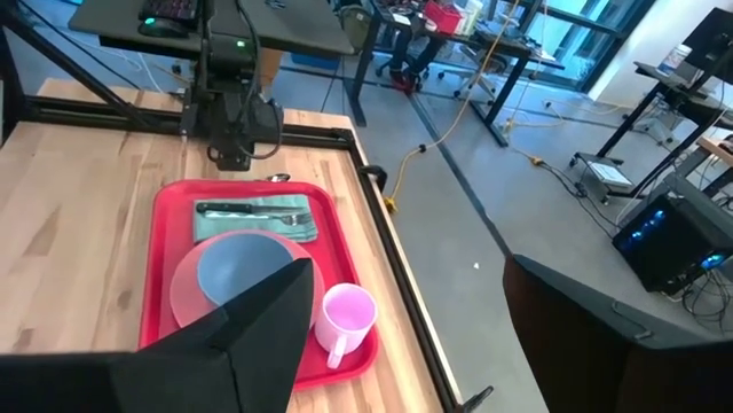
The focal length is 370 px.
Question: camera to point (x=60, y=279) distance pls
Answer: Roughly 0.555 meters from the viewpoint.

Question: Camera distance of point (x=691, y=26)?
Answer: Estimated at 4.489 meters.

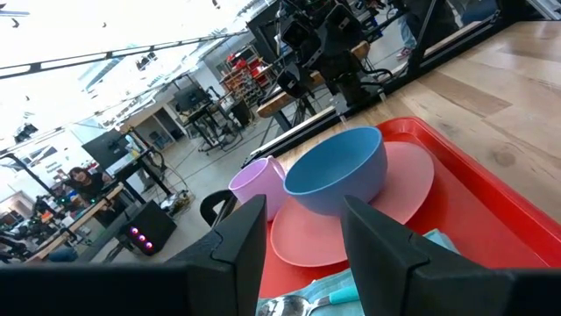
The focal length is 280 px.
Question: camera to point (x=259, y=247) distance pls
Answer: Roughly 0.084 meters from the viewpoint.

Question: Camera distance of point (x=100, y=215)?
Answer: Estimated at 3.246 meters.

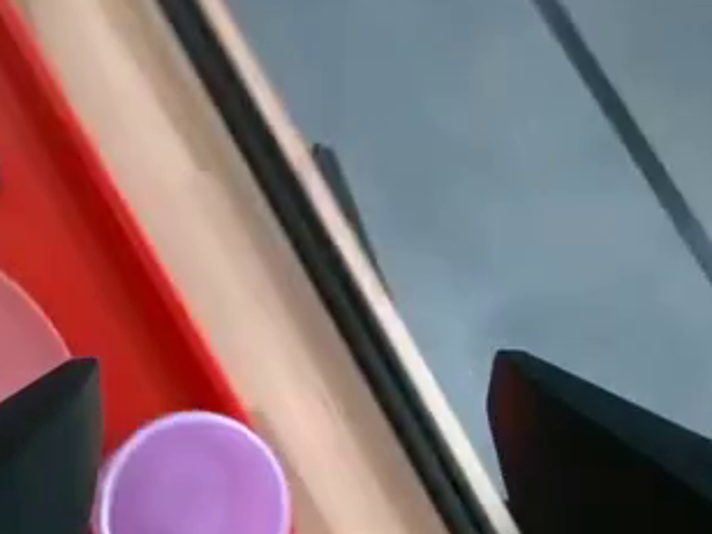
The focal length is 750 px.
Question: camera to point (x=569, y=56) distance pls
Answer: Roughly 1.869 meters from the viewpoint.

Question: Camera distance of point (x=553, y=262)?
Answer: Estimated at 1.669 meters.

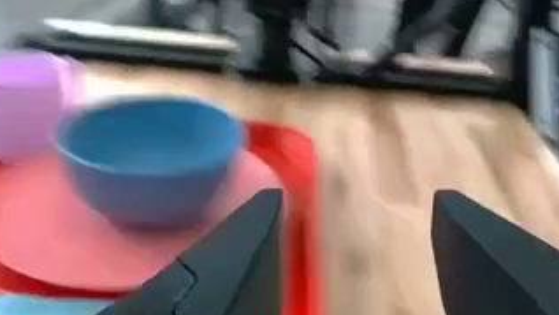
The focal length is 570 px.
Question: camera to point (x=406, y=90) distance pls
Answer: Roughly 0.849 meters from the viewpoint.

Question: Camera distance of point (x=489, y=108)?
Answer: Estimated at 0.825 meters.

